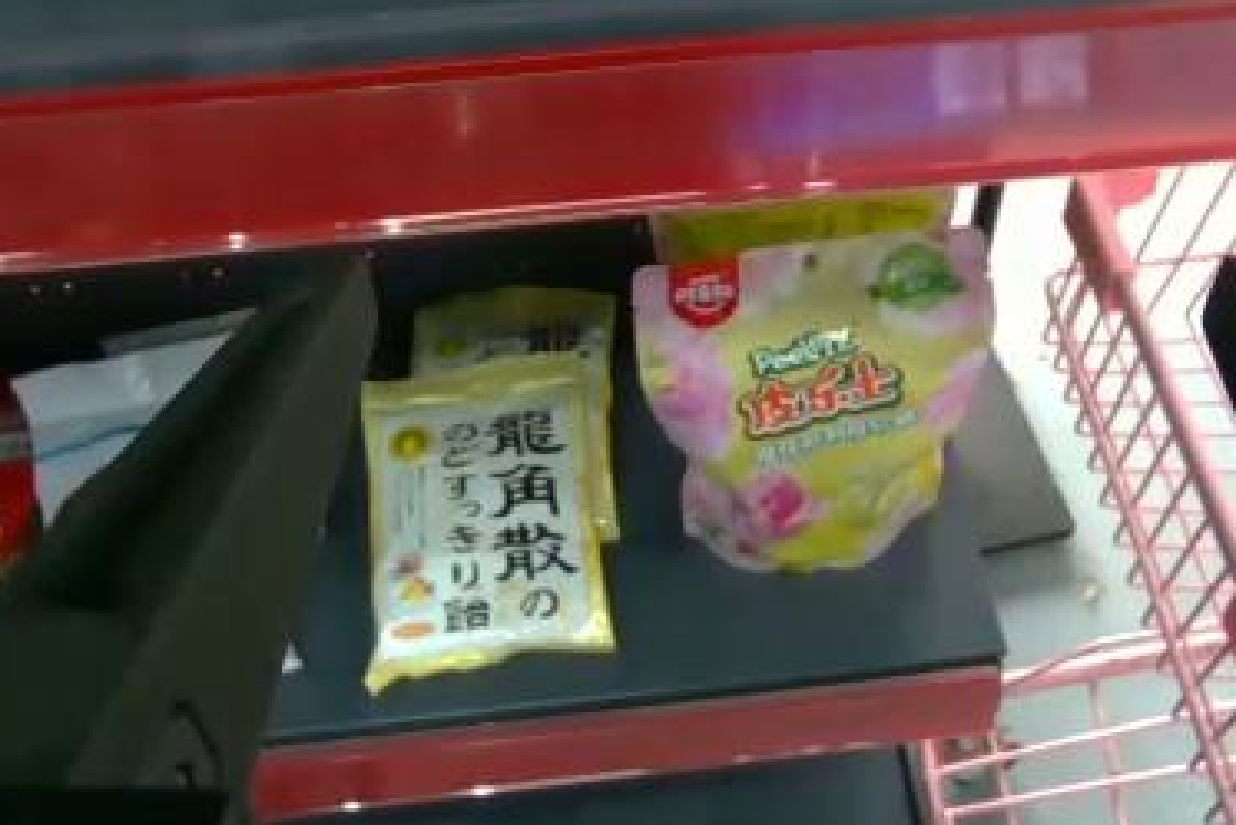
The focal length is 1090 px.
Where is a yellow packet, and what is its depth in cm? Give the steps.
Location: (488, 558)
Opposite edges: (371, 533), (585, 508)
Apparent size = √((585 - 371)² + (533 - 508)²) = 215 px
Physical size ≈ 12.1 cm
Distance = focal length · physical size / apparent size = 1090 · 12.1 / 215 = 61.3 cm
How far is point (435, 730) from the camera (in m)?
0.562
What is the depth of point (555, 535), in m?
0.611
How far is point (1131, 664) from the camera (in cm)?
100.4
